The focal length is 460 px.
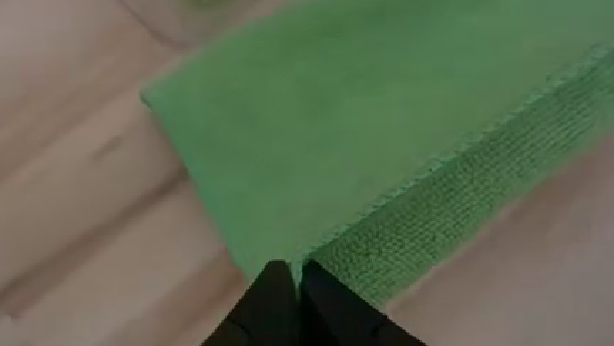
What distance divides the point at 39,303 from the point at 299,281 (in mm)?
228

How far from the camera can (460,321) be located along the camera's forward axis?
11.38 inches

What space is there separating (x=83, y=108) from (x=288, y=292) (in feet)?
0.773

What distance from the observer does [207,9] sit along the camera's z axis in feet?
0.954

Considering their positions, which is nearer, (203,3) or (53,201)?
(53,201)

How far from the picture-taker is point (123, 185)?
0.877ft

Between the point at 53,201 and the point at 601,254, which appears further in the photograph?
the point at 601,254

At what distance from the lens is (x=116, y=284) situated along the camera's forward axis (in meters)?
0.258

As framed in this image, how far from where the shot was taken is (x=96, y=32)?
27.8cm

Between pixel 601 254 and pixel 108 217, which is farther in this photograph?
pixel 601 254

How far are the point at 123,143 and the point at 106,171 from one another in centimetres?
2.0

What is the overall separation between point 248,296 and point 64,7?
0.885 ft

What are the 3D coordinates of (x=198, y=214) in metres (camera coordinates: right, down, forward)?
(-0.066, 0.025, 0.272)

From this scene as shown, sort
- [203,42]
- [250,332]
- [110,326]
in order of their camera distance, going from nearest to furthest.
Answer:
1. [250,332]
2. [110,326]
3. [203,42]

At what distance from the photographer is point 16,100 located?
264 mm

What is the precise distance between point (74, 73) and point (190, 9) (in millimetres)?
82

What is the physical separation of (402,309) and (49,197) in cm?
22.4

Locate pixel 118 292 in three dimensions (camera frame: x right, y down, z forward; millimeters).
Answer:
(-112, 71, 258)

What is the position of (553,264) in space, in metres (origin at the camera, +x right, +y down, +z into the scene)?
(0.153, 0.058, 0.304)

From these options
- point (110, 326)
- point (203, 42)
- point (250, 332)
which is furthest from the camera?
point (203, 42)

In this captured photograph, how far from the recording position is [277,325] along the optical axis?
0.232 ft

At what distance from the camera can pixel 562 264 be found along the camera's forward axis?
30.5 cm

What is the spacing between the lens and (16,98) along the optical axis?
264 mm
